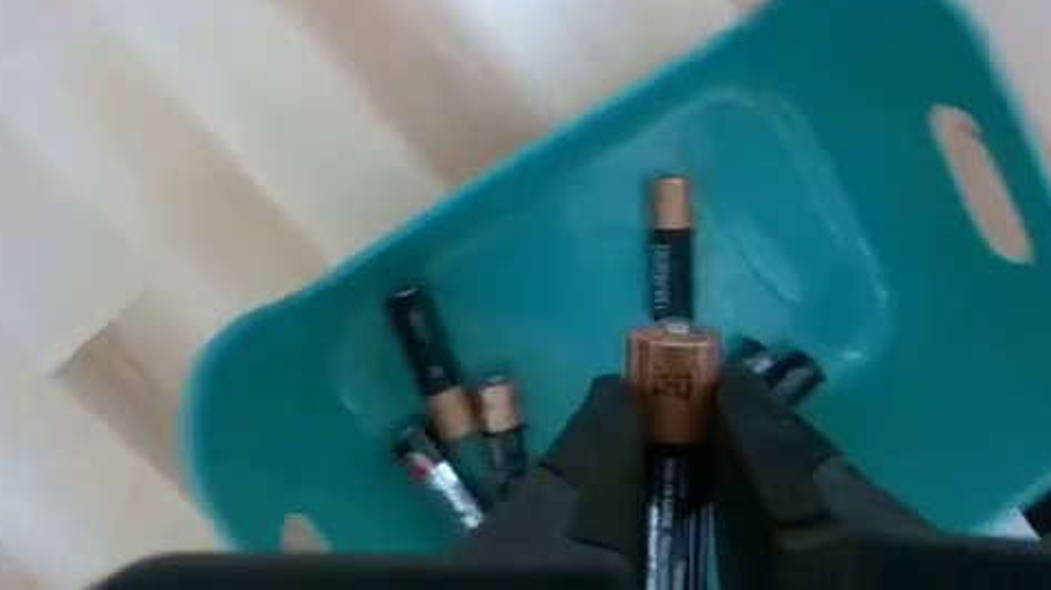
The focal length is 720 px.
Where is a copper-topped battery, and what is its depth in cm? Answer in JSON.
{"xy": [677, 348], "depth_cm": 9.4}
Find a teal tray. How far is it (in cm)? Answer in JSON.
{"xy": [955, 335], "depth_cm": 21.8}
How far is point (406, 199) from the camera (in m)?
0.227
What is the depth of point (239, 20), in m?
0.213
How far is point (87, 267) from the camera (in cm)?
21.8
